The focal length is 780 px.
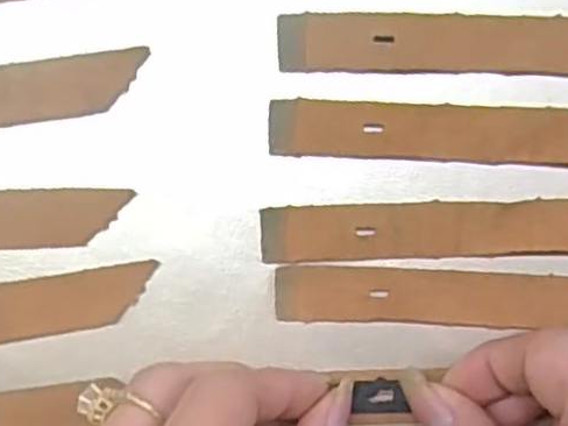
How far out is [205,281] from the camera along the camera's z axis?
234 mm

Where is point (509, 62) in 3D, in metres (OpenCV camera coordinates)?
(0.068, -0.045, 0.234)

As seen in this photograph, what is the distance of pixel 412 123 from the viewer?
23.3cm

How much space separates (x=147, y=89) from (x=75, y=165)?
3.0 centimetres

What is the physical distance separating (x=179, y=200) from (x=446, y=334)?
90 millimetres

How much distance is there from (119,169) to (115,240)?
0.81 inches

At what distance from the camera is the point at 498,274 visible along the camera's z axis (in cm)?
23.3

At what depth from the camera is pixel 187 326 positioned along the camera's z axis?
0.235 meters

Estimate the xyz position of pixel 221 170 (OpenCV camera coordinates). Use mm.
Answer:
(-18, -12, 235)

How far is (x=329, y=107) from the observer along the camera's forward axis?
233mm

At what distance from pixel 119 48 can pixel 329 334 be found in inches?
4.05

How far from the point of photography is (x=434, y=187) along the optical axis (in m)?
0.233

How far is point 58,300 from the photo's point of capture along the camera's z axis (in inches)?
9.13

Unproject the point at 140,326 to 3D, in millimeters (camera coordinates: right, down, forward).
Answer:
(-42, 34, 235)

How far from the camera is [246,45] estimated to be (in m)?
0.235

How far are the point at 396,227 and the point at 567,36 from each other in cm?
7.8

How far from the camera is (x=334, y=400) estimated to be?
220 mm

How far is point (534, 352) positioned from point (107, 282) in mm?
123
